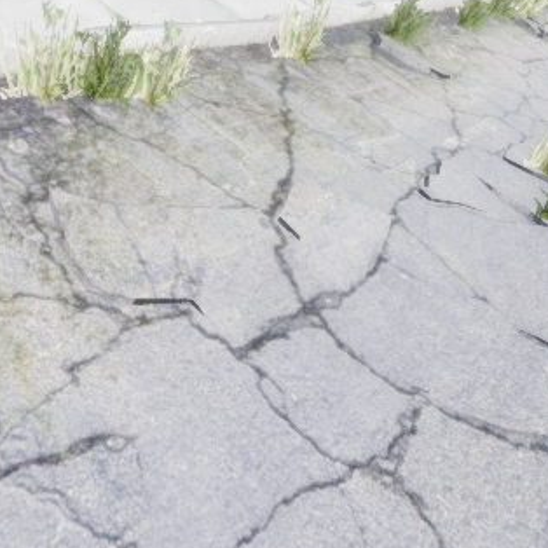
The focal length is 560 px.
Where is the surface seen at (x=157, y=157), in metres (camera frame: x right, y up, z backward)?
(-0.55, 0.55, -2.53)

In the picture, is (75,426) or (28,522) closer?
(28,522)

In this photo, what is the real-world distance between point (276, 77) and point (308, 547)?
8.97 ft

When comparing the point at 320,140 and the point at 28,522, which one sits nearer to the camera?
the point at 28,522

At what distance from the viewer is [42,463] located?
59.7 inches

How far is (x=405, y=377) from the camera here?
2221mm

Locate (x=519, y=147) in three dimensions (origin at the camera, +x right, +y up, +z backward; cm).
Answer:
(167, 91, -402)

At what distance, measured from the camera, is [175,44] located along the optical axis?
10.6 ft

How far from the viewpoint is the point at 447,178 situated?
130 inches

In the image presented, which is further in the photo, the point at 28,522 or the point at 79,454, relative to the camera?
the point at 79,454

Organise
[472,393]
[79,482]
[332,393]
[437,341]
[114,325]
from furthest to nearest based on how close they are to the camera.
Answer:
[437,341]
[472,393]
[332,393]
[114,325]
[79,482]

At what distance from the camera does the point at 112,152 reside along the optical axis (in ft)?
7.98

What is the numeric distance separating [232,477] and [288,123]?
2.09m

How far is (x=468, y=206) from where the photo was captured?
327 centimetres

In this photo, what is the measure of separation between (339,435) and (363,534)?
29 centimetres

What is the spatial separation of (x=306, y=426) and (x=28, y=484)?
2.84 feet

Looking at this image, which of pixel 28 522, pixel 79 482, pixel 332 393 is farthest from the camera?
pixel 332 393

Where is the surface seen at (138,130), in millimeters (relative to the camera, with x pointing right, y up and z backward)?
(-671, 715, -2616)

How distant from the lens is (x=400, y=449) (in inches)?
79.6

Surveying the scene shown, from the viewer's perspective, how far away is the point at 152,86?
8.85 ft

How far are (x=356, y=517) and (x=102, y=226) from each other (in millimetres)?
1267

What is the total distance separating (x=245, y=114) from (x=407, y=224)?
106 cm

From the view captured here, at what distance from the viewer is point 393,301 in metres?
2.50
